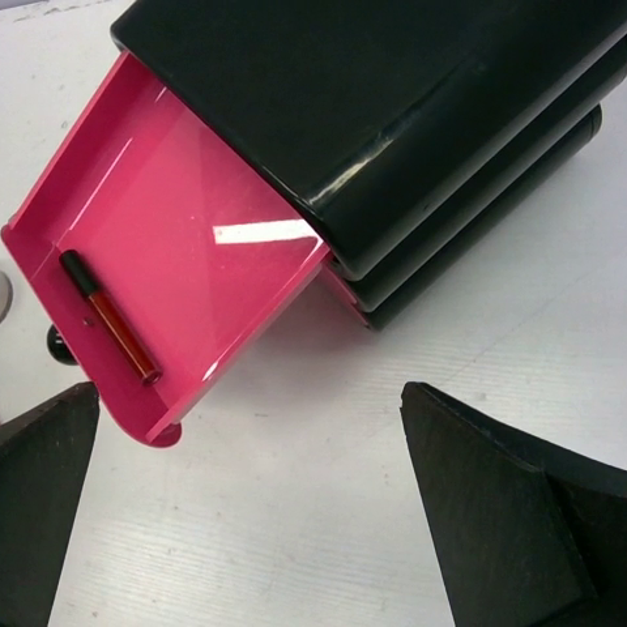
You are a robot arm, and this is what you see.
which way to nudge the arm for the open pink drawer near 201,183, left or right Should be left.
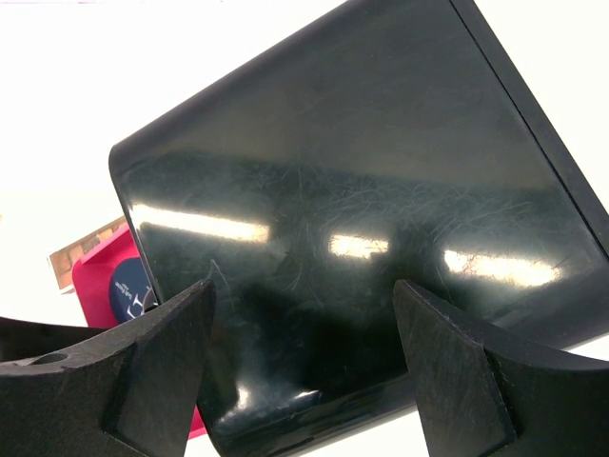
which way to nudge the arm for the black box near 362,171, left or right Should be right.
